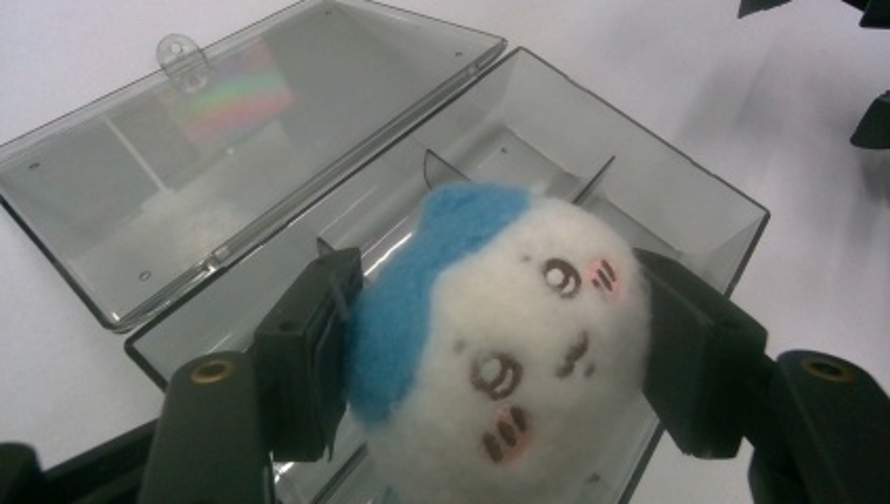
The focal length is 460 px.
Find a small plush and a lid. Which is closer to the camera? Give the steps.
Small plush: pixel (498, 337), depth ≈ 6.5 cm
Lid: pixel (156, 183), depth ≈ 18.4 cm
Depths: 6.5 < 18.4
Closer to the camera: small plush
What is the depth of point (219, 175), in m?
0.19
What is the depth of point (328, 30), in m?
0.24
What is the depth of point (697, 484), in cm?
16.3
